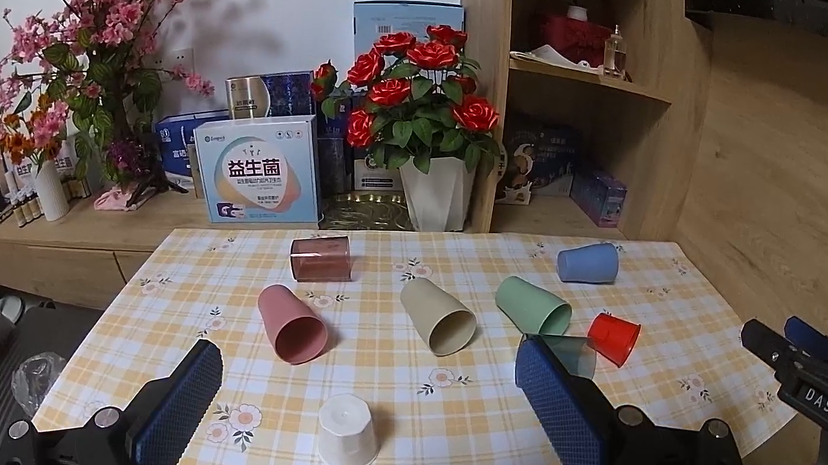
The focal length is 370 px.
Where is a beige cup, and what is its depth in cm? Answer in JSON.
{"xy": [427, 300], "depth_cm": 46.5}
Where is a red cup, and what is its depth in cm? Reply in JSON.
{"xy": [612, 335], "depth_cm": 40.4}
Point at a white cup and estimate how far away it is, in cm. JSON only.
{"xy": [347, 437], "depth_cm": 29.2}
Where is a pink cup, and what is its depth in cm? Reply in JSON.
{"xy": [298, 335], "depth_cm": 47.4}
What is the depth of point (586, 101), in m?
0.881
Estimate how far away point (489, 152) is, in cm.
60.8
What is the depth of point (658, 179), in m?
0.637
